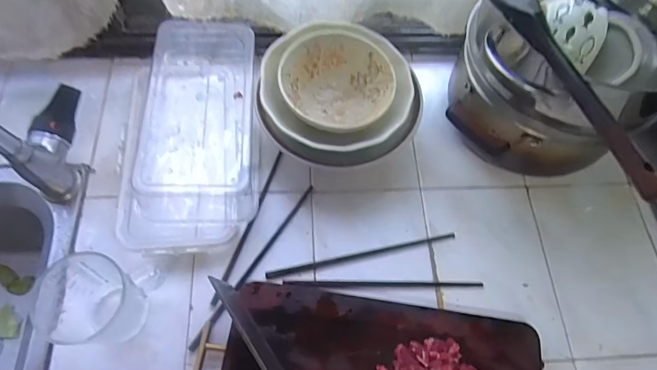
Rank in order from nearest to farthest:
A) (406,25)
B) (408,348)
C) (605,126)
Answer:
(605,126), (408,348), (406,25)

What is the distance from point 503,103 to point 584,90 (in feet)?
0.461

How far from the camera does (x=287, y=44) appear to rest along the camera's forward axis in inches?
21.77

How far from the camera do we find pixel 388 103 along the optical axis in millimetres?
546

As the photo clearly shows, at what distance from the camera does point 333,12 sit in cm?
61.3

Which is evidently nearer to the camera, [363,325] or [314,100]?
[363,325]

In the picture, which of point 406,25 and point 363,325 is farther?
point 406,25

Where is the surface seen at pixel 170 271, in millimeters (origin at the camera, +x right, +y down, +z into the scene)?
(-191, 105, 526)

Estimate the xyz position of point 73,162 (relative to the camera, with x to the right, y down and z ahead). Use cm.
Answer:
(-34.1, -3.0, 57.9)

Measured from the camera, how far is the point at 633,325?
52.2cm

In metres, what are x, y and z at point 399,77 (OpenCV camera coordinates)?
(0.090, -0.136, 0.551)

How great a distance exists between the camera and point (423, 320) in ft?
1.611

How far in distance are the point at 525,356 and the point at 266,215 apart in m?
0.347

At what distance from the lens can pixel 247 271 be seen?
53.3cm

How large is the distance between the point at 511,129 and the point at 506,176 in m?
0.105

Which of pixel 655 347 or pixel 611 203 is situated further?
pixel 611 203

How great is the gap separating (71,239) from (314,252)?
0.996 ft

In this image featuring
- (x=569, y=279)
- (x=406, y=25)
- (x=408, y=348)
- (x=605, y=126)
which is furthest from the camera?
(x=406, y=25)

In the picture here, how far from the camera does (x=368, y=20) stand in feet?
2.194

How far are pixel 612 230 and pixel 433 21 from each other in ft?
1.218

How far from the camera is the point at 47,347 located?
0.490m

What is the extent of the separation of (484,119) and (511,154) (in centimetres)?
9.7

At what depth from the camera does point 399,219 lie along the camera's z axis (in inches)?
22.66
